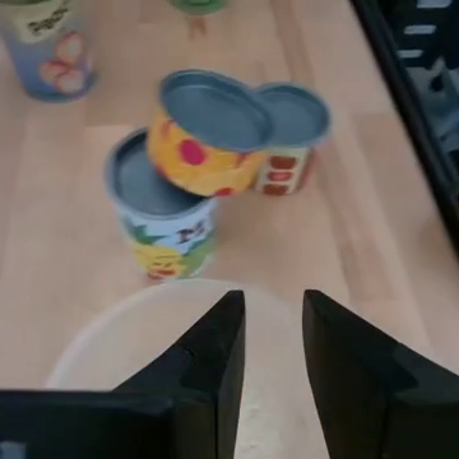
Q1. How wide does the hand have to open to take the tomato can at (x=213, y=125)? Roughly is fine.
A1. 6 cm

